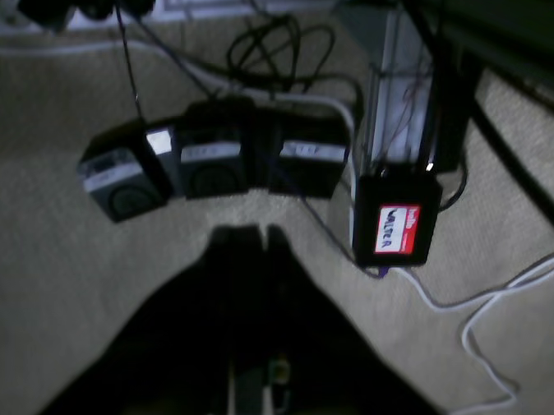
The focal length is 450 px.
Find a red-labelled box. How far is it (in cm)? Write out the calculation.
Pixel: (396, 228)
Endpoints: (394, 266), (399, 173)
Apparent size = sqrt((399 - 394)^2 + (266 - 173)^2) = 93 px
Real size: about 12.5 cm
Depth = focal length * real size / apparent size = 450 * 12.5 / 93 = 60.5 cm
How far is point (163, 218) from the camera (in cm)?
67.5
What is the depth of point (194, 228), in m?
0.685
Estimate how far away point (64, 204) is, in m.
0.655
